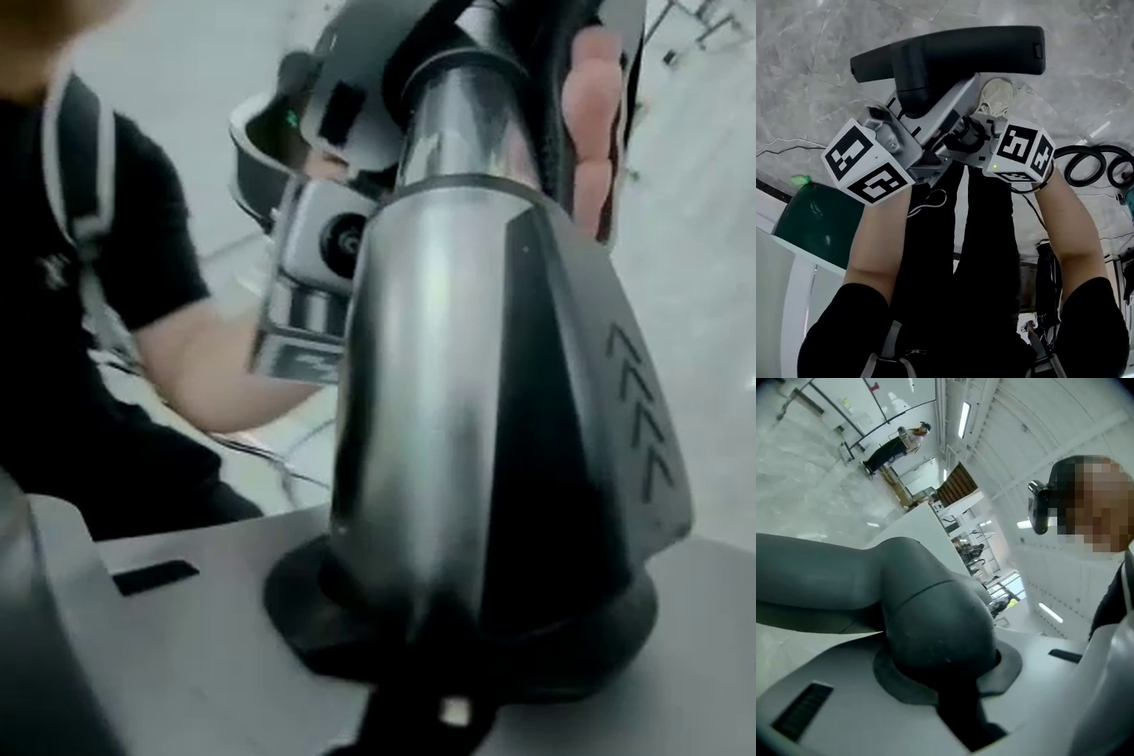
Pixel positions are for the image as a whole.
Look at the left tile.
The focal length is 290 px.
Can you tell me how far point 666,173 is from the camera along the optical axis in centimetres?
70.3

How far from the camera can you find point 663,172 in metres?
0.739

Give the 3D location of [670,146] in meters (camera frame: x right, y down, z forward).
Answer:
(1.445, -1.214, 0.707)

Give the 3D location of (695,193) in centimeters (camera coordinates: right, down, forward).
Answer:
(103.8, -62.4, 47.1)

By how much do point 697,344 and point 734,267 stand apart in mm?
212

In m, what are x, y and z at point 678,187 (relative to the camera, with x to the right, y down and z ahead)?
(1.145, -0.756, 0.589)

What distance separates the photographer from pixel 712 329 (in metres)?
0.341

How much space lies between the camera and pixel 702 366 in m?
0.347

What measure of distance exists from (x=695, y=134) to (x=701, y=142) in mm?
154

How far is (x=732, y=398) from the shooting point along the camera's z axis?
0.261 m

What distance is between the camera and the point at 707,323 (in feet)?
1.185

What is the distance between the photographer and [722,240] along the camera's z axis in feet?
1.106

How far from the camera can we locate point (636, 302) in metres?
0.696

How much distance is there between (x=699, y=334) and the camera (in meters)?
0.378
